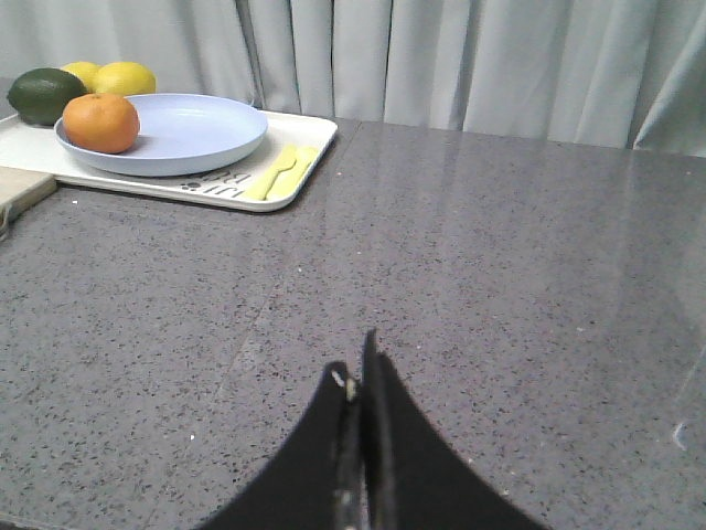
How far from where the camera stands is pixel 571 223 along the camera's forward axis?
1.747 ft

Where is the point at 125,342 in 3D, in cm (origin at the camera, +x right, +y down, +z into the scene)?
(-14.3, 5.8, 34.9)

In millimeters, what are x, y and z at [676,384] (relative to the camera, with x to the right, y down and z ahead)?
(207, 84, 347)

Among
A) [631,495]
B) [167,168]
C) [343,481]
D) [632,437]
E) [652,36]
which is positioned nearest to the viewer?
[343,481]

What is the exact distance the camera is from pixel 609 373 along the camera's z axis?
353mm

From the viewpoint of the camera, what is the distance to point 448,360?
354 mm

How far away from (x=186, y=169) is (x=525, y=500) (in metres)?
0.423

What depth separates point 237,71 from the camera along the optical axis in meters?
0.775

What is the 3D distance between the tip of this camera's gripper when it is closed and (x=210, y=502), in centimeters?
18.0

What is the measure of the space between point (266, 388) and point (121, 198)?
0.287m

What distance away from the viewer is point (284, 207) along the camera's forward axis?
0.523 m

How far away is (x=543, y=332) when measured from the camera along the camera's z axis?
0.384m

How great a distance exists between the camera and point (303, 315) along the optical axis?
383 mm

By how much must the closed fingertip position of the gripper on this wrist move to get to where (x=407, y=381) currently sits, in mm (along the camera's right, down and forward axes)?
(33, 48, 218)

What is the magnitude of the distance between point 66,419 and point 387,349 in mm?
190

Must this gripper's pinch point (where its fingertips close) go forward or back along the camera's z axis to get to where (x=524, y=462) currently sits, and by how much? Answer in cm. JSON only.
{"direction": "forward", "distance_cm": 17.3}

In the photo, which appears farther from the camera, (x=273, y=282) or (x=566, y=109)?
(x=566, y=109)

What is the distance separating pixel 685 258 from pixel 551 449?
0.937ft

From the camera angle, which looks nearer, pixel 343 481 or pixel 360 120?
pixel 343 481

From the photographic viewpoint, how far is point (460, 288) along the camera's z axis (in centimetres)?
42.5

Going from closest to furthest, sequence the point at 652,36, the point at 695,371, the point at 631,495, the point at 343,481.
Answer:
the point at 343,481 < the point at 631,495 < the point at 695,371 < the point at 652,36

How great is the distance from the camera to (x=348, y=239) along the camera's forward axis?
0.479 metres

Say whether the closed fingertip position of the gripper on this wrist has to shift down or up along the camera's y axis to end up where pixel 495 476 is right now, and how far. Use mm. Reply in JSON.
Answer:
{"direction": "down", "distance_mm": 83}

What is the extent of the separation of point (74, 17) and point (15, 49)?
0.120 metres

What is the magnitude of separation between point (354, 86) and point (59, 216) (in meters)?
0.431

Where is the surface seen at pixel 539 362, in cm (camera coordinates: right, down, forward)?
(12.5, 7.2, 35.7)

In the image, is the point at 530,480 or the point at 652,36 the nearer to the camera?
the point at 530,480
